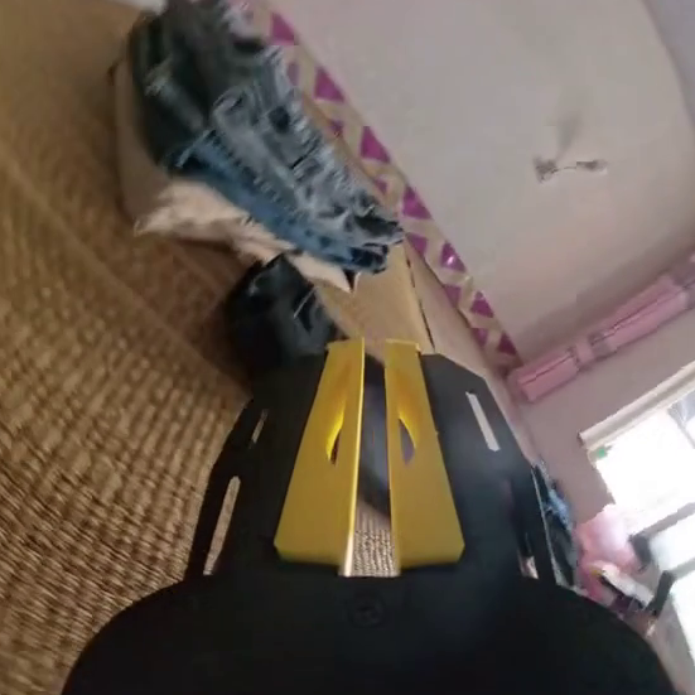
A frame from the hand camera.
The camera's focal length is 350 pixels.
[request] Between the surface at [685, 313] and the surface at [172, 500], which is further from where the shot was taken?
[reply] The surface at [685, 313]
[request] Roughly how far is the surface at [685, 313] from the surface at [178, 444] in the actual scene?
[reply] ~4.19m
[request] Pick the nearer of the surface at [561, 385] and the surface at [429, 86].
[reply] The surface at [429, 86]
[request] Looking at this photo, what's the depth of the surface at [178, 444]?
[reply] ~0.26m
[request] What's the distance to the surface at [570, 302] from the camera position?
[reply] ~3.20m
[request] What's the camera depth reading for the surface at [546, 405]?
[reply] ~3.20m
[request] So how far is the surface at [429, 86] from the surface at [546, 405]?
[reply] ~3.08m
